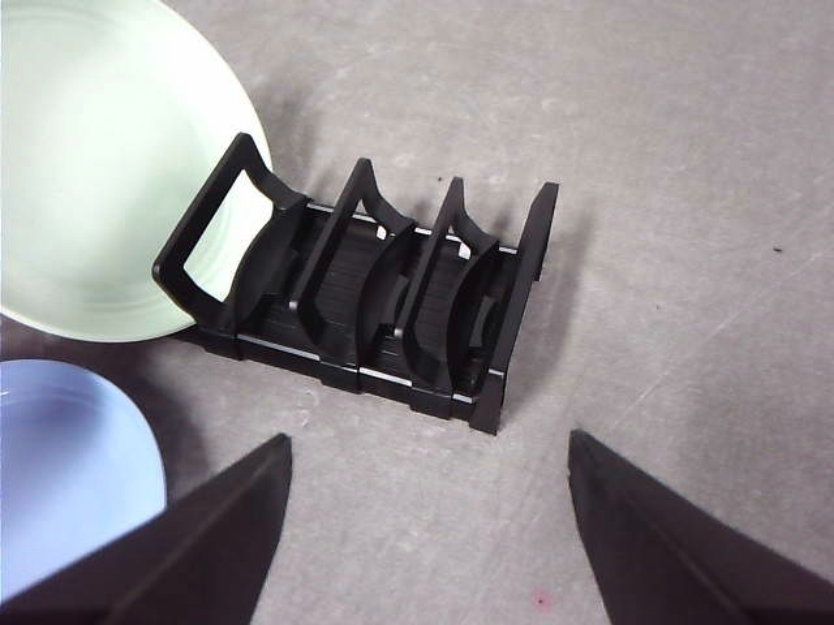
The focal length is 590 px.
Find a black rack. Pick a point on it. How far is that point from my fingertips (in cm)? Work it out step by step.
Where the fingertips would meet: at (432, 451), depth ≈ 12.3 cm
Black rack: at (381, 305), depth ≈ 35.4 cm
Forward = object depth − fingertip depth = 35.4 − 12.3 = 23.1 cm
Right of the fingertips ≈ -2.9 cm
Down from the fingertips ≈ -3.3 cm
Distance = √(forward² + right² + down²) = √(23.1² + (-2.9)² + (-3.3)²) = 23.5 cm
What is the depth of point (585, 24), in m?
0.49
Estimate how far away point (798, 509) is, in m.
0.30
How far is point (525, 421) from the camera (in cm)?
32.8
